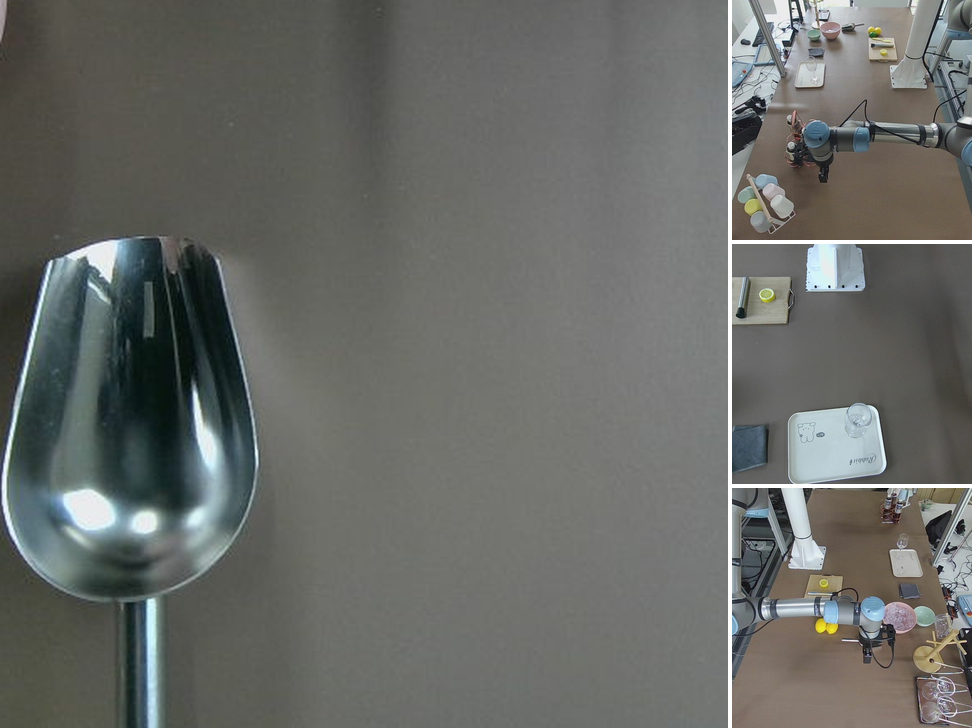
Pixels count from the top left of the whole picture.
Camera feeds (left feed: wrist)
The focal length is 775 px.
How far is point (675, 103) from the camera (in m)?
0.370
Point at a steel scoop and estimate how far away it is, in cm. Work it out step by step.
Position in the image: (126, 413)
Endpoints: (3, 458), (250, 505)
Apparent size = √((250 − 3)² + (505 − 458)²) = 251 px
Actual size ≈ 9.9 cm
Distance = focal length × actual size / apparent size = 775 × 9.9 / 251 = 30.6 cm
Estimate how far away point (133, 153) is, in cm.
34.6
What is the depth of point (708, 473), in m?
0.376
